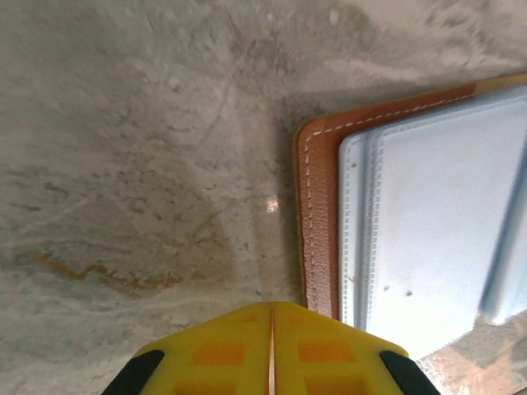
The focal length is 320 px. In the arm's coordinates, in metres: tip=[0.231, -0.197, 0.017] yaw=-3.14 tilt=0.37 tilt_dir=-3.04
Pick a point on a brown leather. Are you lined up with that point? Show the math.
Brown leather: pixel (321, 136)
Spot straight below the gripper: (263, 304)
Gap right in the image ≈ 0.013 m
Gap up in the image ≈ 0.052 m
Image right, in the arm's axes = (cos(yaw), sin(yaw)) = (cos(-3.14), sin(-3.14)) = (-1.000, -0.002)
Image up, in the arm's axes = (-sin(yaw), cos(yaw)) = (0.002, -1.000)
Move = gap right * image right + gap up * image up = 0.013 * (-1.000, -0.002) + 0.052 * (0.002, -1.000) = (-0.013, -0.052) m
Goal = tip + move = (0.231, -0.197) + (-0.013, -0.052) = (0.218, -0.249) m
Distance to move = sqrt((-0.013)^2 + (-0.052)^2) = 0.054 m
Lined up (within 0.02 m)? 0.054 >= 0.02, so no
